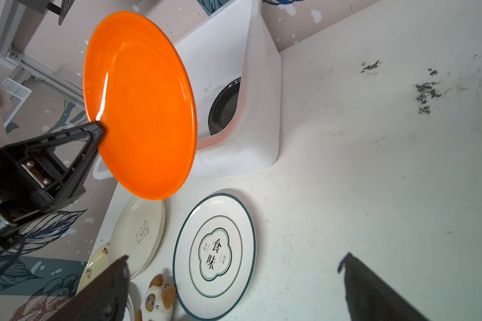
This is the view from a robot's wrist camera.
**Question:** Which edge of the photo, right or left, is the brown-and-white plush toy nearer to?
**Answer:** Left.

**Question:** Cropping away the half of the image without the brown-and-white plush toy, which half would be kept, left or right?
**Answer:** Left.

